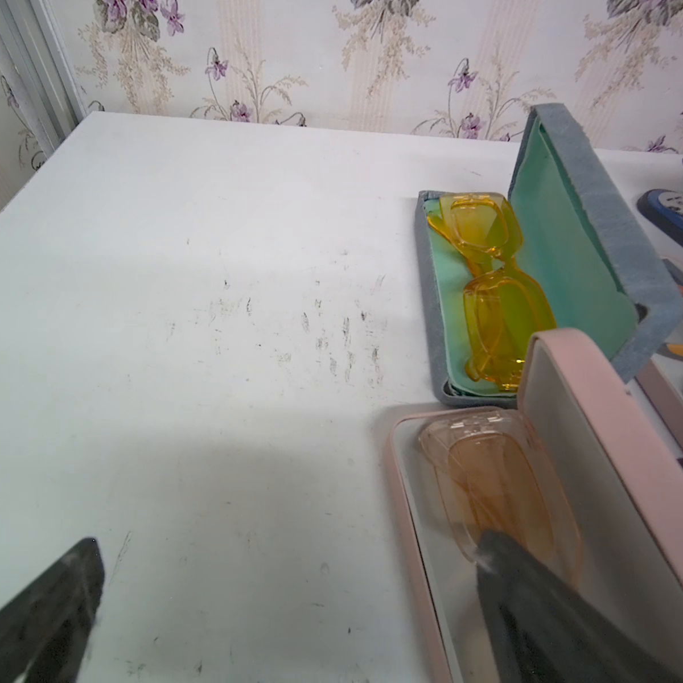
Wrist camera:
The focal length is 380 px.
Q: How much up-down offset separates the grey case at (x=584, y=237) from the TCP's approach line in the tool frame?
A: 48 mm up
Q: Where does the grey case at (x=584, y=237) sit, left or right, with respect to the gripper?
A: right
Q: From the fingertips, how far forward (along the gripper axis) is the grey case at (x=584, y=237)?
A: 112 mm
